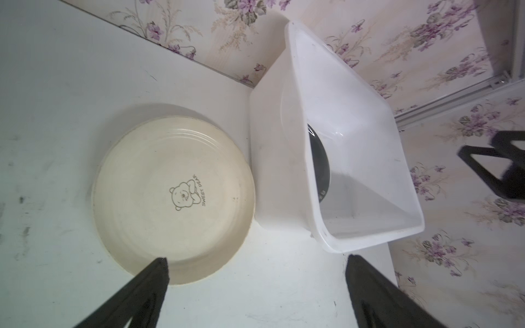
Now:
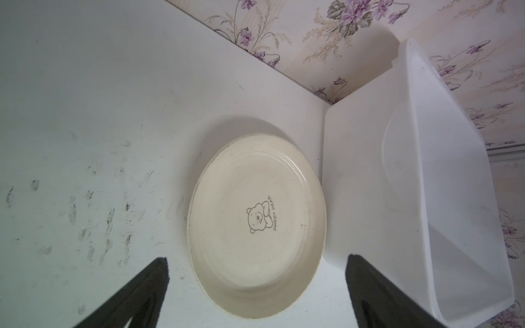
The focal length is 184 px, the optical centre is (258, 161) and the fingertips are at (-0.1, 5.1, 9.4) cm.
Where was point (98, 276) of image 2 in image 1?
out of view
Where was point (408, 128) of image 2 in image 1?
[294, 91]
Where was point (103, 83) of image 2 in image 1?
out of view
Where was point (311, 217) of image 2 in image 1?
[242, 190]
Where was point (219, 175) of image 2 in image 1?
[134, 160]
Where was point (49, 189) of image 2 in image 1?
out of view
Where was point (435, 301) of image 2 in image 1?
[322, 223]
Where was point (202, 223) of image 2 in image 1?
[117, 206]
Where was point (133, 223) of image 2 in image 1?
[30, 215]
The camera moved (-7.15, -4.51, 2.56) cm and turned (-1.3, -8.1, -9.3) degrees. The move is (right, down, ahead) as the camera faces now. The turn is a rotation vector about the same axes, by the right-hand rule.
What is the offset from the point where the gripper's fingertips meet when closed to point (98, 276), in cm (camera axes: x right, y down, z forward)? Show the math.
Same point in image 1: out of view, so can't triangulate
Depth by eye ≈ 15.7 cm
Right of the camera ≈ -13.7 cm
Down from the camera ≈ 9.2 cm
From the fingertips = (right, down, depth) − fingertips = (-13.7, 9.2, 15.7) − (-0.1, 5.1, 9.4) = (-13.6, 4.1, 6.3) cm
Between the fingers? no
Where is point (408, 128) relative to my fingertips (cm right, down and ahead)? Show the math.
Same point in image 1: (294, 91)
Lens distortion: small
With the camera's turn undone = (294, 91) rotated by (1.3, 8.1, 9.3) degrees = (334, 92)
Disparity in x = 334 − 408 = -74 px
Pixels from centre = 334 − 258 = 76 px
Depth = (focal length × move right − pixels from centre × move ahead) ÷ disparity = (184 × (-7.15) − 76 × 2.56) ÷ (-74) = (-1315.6 − 194.56) ÷ (-74) = -1510.16 ÷ (-74) = 20.4 cm
Right of the camera ≈ 16.6 cm
Down from the camera ≈ -3.5 cm
From the fingertips = (right, down, depth) − fingertips = (16.6, -3.5, 20.4) − (-0.1, 5.1, 9.4) = (16.7, -8.6, 11.0) cm
Between the fingers? no
